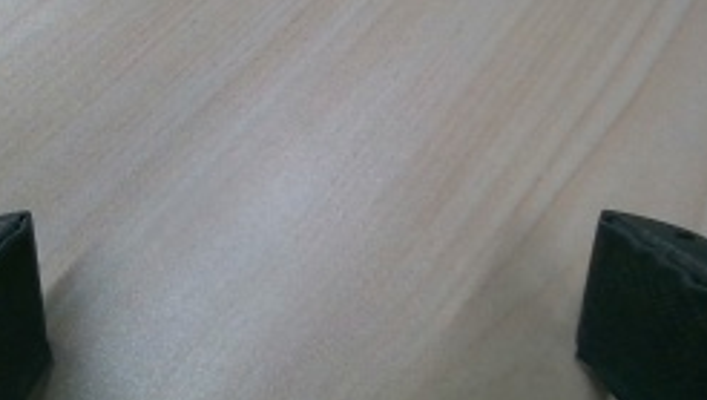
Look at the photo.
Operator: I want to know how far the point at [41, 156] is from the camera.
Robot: Roughly 4.4 inches from the viewpoint.
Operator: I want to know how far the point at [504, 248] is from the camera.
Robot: Roughly 4.6 inches from the viewpoint.
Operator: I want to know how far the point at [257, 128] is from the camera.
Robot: Roughly 4.8 inches from the viewpoint.
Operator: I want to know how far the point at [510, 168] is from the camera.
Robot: Roughly 4.9 inches from the viewpoint.
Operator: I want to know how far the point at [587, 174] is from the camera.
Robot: Roughly 5.0 inches from the viewpoint.
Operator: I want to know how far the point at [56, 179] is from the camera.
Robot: Roughly 4.3 inches from the viewpoint.
